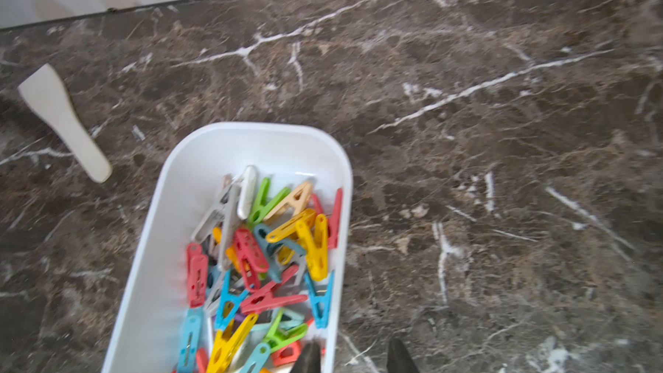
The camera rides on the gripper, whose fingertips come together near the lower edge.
Tell me how far the end effector's fingertips are from the yellow clothespin located at x=315, y=245. [centimetres] Leave out the unit.
14.5
i need the depth for the blue clothespin located at x=195, y=314
[centimetres] Leave out the unit.
23.5
Which way to the white storage box located at x=291, y=153 from the tool tip, left or right?
left
Looking at the image, is the blue clothespin located at x=195, y=314 situated on the gripper's left or right?
left
How far in front of the tool tip does the white storage box located at x=291, y=153 sit along the approach axis, ignoring sideways offset (centimetres)? Leave out the unit.
17.3
